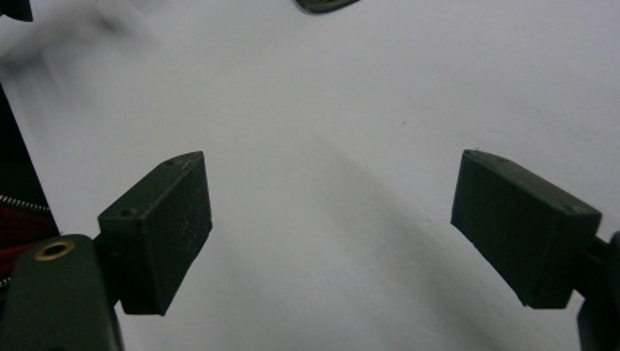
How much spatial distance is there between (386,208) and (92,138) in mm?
225

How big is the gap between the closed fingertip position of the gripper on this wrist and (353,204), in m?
0.044

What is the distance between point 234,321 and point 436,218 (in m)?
0.102

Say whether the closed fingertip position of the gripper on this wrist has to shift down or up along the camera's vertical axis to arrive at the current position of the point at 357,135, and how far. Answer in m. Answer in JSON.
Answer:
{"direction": "up", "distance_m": 0.028}

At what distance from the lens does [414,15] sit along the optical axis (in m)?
0.202

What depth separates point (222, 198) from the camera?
0.179 m

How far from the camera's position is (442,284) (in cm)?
12.6

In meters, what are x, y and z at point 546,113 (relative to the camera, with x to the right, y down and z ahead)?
(0.110, -0.029, 0.147)

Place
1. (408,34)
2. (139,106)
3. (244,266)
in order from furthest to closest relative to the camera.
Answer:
1. (139,106)
2. (408,34)
3. (244,266)

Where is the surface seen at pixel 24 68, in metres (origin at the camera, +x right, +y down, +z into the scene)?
(-0.297, -0.112, 0.329)

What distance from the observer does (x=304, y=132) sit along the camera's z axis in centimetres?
18.4

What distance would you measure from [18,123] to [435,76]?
342 mm

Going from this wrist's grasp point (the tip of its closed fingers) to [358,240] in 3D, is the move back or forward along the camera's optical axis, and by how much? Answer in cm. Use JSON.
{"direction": "forward", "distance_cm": 3.3}

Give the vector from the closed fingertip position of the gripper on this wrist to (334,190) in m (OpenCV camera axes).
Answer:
(0.004, 0.001, 0.048)

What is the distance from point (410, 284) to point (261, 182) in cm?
9.2

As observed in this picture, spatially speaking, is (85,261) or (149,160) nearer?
(85,261)

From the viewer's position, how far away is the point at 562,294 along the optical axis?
0.070 m

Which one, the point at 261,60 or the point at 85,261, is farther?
the point at 261,60

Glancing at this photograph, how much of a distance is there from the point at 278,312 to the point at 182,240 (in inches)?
2.95

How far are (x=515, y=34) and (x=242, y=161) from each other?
168 millimetres

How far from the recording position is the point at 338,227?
151 mm

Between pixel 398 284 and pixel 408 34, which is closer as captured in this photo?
pixel 398 284

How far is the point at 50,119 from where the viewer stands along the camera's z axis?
26.9 centimetres

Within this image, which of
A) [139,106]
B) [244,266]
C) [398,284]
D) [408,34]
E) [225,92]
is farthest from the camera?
[139,106]

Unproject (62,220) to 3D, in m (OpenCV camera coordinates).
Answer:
(-0.162, 0.029, 0.207)

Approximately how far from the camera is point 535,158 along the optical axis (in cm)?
13.8

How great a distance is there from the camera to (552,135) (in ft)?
0.463
